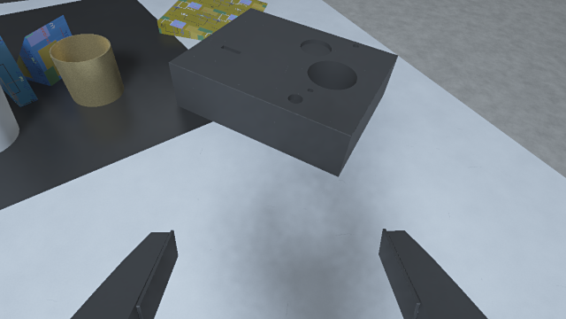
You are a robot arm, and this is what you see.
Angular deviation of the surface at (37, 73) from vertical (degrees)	0
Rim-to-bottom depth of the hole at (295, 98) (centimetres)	0.6
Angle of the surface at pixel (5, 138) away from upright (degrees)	8
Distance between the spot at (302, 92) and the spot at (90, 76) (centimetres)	20.3
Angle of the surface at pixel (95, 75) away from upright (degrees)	1
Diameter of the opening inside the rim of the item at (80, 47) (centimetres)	5.1
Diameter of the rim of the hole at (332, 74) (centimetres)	4.9
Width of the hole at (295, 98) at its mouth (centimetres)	1.3
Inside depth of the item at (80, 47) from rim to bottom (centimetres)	4.4
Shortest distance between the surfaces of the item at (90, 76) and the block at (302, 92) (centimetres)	6.2
